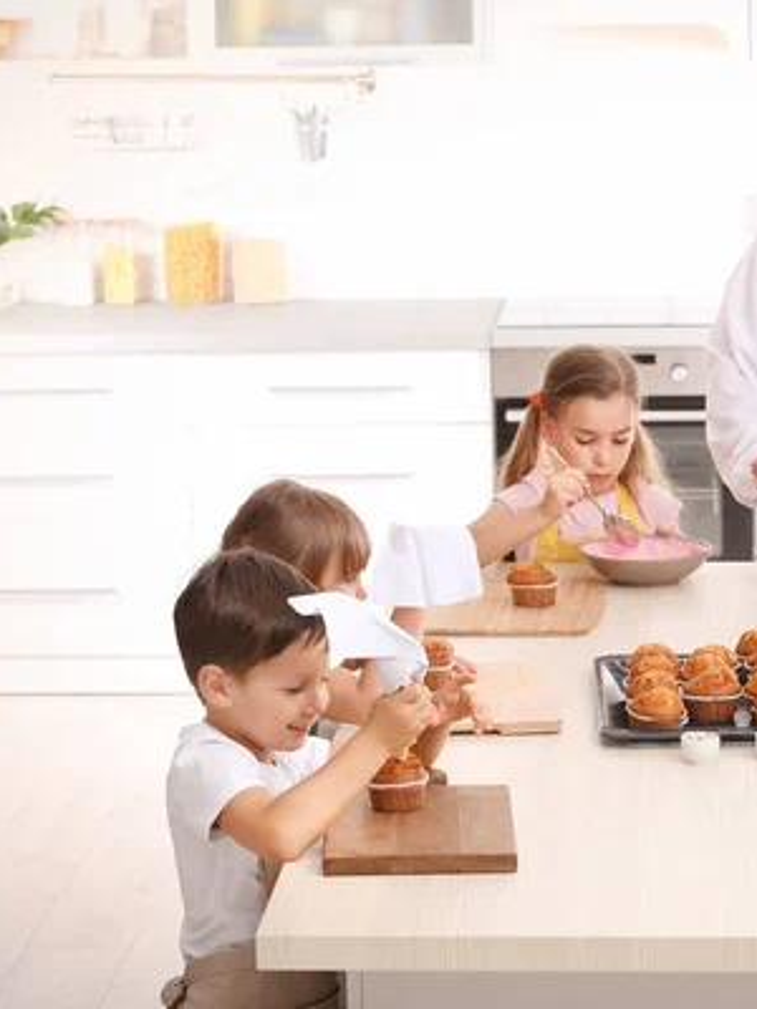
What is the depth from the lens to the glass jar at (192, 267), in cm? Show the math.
Edge pixels: (193, 221), (193, 304)
Real span across the line of sight ≈ 22.9 cm
Span in the image = 304 - 221 = 83 px
Focal length ≈ 2280 px
Depth = focal length * real span / span in the image = 2280 * 22.9 / 83 = 629.1 cm
